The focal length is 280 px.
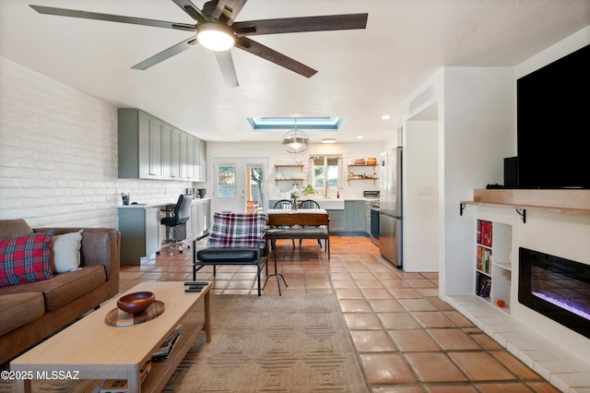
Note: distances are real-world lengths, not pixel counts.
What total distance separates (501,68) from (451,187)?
1378mm

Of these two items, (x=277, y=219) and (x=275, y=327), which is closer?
(x=275, y=327)

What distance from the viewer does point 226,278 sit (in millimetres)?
3709

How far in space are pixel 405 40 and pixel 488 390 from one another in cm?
262

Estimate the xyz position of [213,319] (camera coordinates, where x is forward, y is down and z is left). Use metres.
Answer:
(2.51, 1.11, 0.74)

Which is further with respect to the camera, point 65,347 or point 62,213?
point 62,213

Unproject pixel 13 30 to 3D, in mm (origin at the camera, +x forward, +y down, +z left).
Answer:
(2307, -1375, 2341)

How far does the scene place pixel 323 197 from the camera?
757 cm

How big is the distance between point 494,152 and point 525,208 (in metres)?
1.11

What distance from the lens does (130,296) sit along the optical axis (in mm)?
1727

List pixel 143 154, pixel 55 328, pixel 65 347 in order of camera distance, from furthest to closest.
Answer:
pixel 143 154 > pixel 55 328 > pixel 65 347

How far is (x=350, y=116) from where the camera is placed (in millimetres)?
5004

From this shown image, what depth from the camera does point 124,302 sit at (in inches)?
64.9

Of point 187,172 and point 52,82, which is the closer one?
point 52,82

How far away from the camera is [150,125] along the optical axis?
16.0 feet

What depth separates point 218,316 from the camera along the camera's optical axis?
2.56 metres

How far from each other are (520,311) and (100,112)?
18.2 ft

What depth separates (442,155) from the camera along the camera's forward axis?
2.96m

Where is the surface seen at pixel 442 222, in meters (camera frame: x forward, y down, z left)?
(2.99, 0.28, -1.59)

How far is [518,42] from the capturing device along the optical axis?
2469 mm

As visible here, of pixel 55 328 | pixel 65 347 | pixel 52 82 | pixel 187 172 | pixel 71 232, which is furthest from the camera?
pixel 187 172

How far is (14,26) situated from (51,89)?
4.12 feet

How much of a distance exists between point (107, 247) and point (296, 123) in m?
4.40
